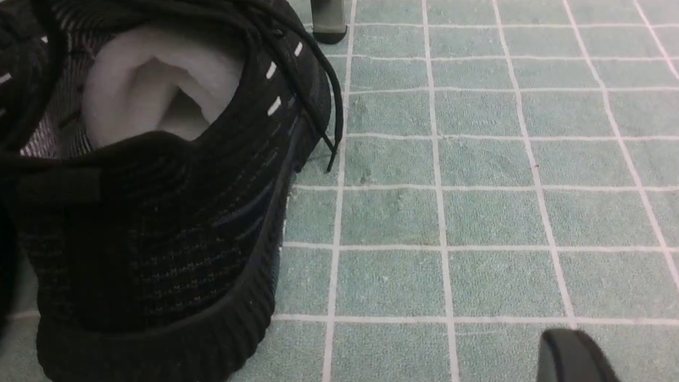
Q1. What's the depth to the point at (597, 293)?
A1. 10.7 inches

Q2. Find the real distance, not the image one, between the point at (60, 318) and the point at (513, 31).
A2. 12.9 inches

Q3. depth from camera for the point at (58, 79)
A3. 10.4 inches

Q4. Estimate the distance that separates the point at (58, 79) and the point at (597, 293).
A4. 9.0 inches

Q5. depth from camera for the point at (513, 31)
A5. 17.1 inches

